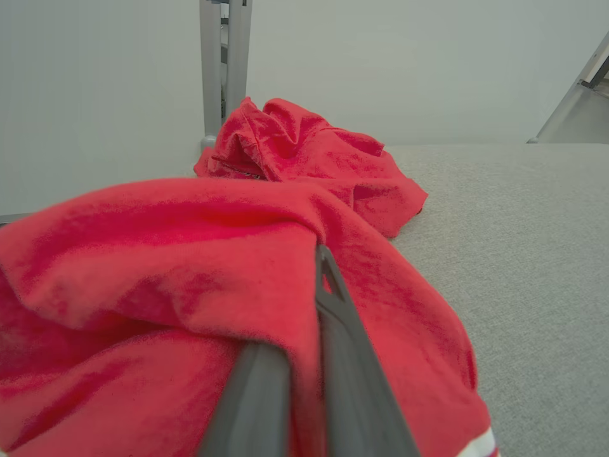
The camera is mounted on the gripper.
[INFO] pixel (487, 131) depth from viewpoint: 0.762 meters
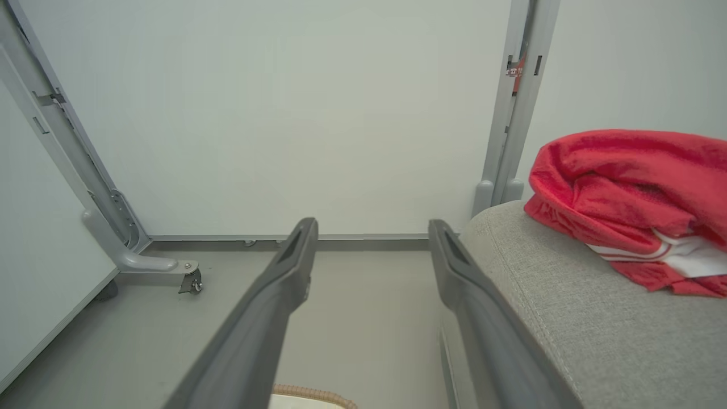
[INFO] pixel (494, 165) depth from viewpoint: 0.582 meters
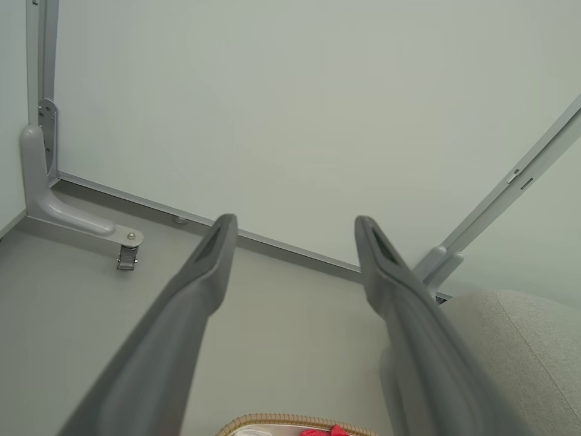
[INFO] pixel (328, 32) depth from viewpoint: 0.466 meters
